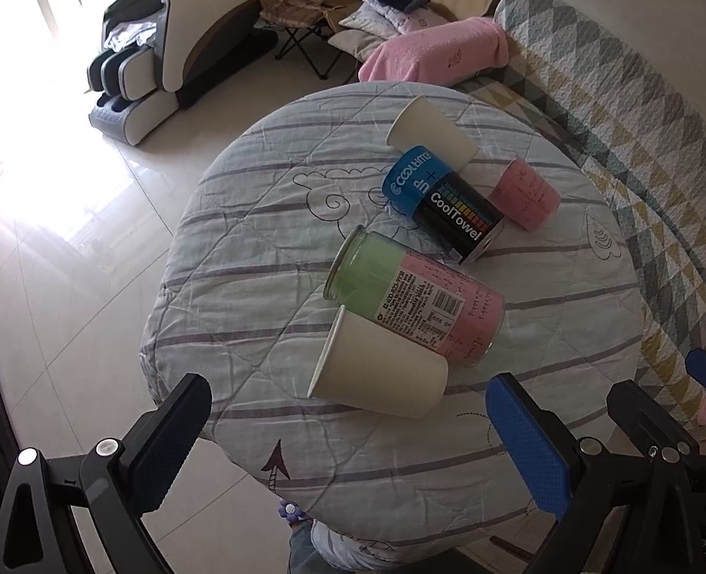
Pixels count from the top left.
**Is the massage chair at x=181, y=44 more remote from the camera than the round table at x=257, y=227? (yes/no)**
Yes.

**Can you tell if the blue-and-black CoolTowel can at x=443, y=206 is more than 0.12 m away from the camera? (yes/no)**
Yes.

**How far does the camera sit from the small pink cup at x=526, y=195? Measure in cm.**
Roughly 29.4 cm.

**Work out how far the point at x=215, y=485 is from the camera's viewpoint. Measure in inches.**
Roughly 31.7 in.

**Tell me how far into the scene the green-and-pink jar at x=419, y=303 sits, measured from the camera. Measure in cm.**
Roughly 23.2 cm.

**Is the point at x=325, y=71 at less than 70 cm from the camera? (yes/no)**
No.

